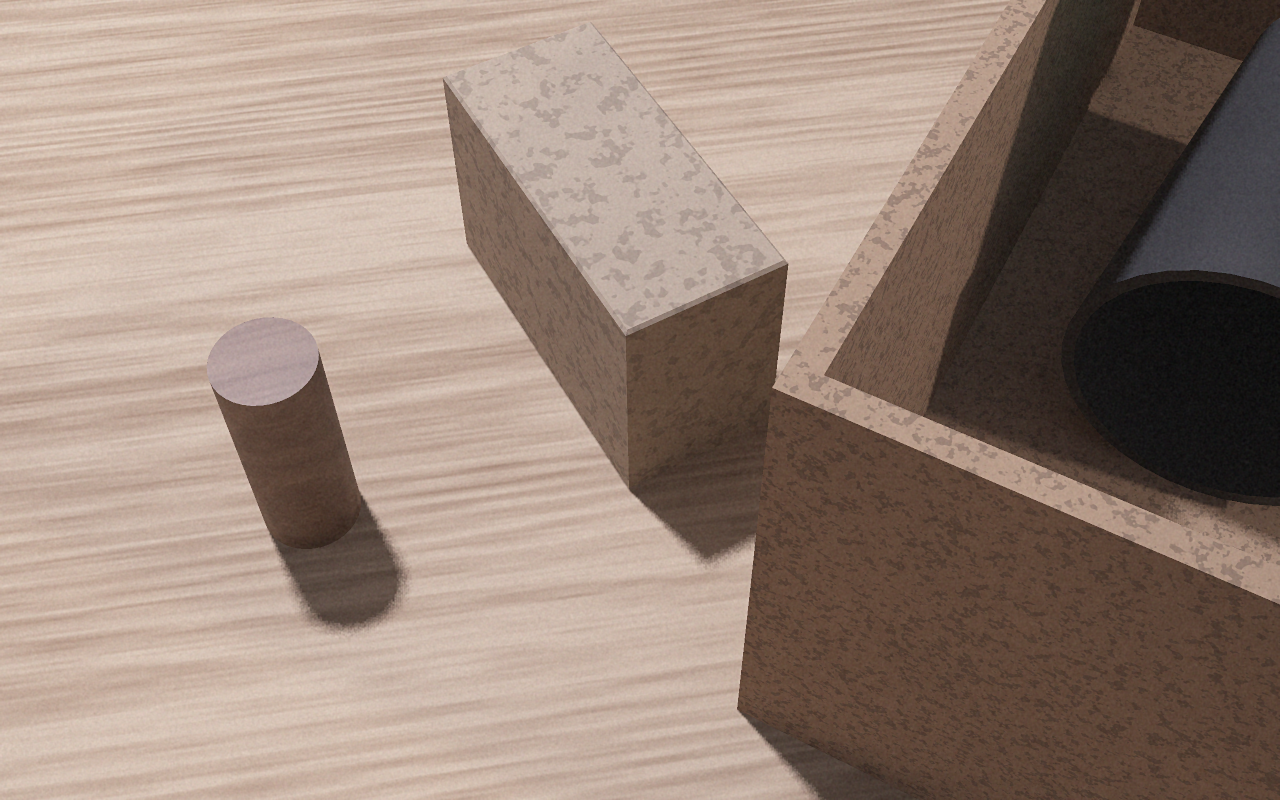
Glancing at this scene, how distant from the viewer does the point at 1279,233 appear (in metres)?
0.319

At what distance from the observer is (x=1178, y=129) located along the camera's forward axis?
43.7cm

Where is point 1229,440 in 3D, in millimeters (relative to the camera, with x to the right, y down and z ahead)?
(141, 10, 369)

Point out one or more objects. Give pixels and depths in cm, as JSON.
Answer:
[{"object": "cylinder", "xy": [286, 430], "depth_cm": 32.4}]

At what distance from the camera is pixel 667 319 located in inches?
12.81

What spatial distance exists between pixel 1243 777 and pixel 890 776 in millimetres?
85

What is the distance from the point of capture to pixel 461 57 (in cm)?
46.1

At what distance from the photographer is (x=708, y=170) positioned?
13.73 inches

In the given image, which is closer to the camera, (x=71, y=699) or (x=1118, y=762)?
(x=1118, y=762)

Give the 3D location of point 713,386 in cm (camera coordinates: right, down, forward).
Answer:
(1.7, -0.3, 35.6)

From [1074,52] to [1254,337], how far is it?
8.6cm

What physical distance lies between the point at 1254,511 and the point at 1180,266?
77mm

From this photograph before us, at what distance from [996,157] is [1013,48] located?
3.5cm

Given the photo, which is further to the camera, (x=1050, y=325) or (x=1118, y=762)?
(x=1050, y=325)

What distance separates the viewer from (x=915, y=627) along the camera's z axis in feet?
0.896

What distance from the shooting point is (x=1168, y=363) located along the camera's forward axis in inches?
14.89

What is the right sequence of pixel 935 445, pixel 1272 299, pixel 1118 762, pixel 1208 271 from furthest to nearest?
pixel 1272 299
pixel 1208 271
pixel 1118 762
pixel 935 445

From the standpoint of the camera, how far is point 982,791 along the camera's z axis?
1.011 feet
